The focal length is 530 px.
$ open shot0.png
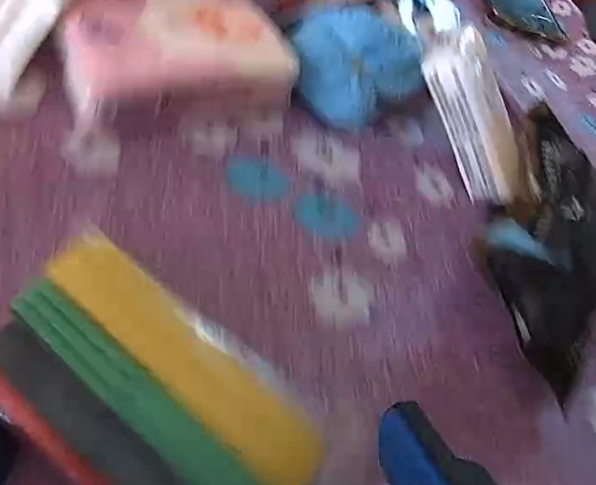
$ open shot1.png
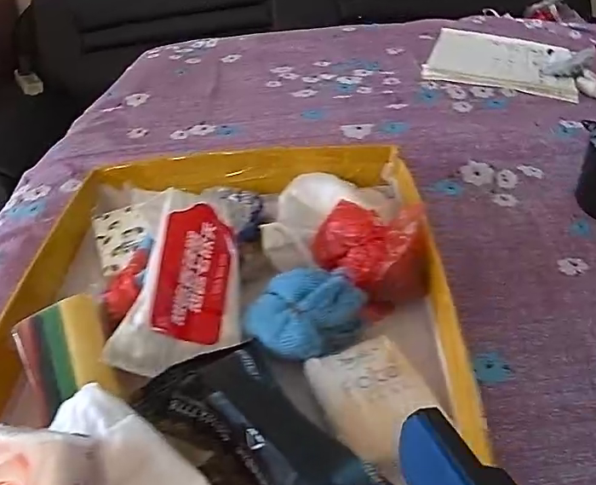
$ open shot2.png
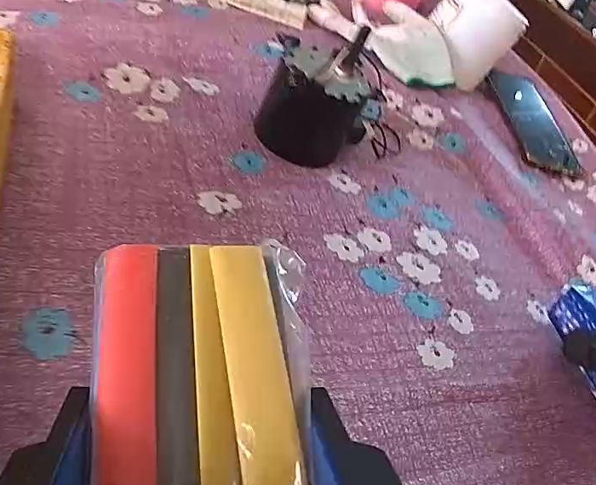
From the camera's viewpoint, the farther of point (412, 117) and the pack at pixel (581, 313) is point (412, 117).
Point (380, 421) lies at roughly 21 cm from the camera.
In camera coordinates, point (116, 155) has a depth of 26 cm.
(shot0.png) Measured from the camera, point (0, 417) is 9 cm away.
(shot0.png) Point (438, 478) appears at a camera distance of 8 cm.
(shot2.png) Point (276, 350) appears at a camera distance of 12 cm.
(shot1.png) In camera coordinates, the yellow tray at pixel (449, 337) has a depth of 24 cm.
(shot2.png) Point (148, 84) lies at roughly 32 cm from the camera.
